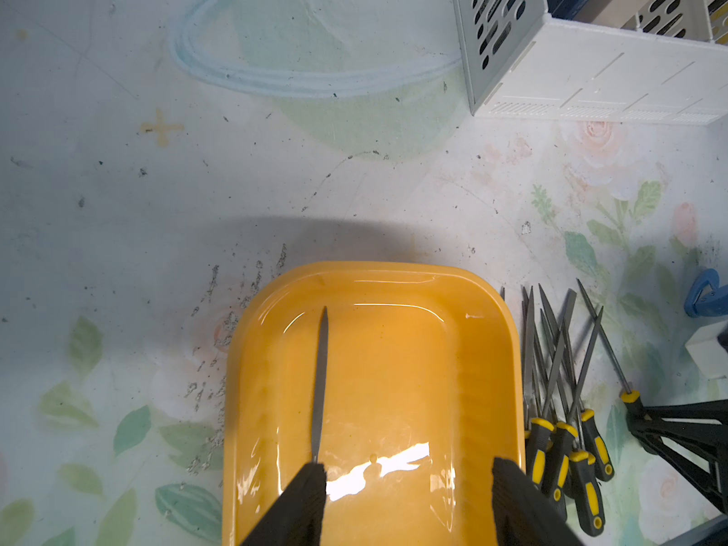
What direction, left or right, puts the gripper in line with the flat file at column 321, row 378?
Left

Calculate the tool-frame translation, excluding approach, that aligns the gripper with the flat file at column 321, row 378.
Left by 6.1 centimetres and down by 6.0 centimetres

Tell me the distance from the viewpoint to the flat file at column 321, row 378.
21.6 centimetres

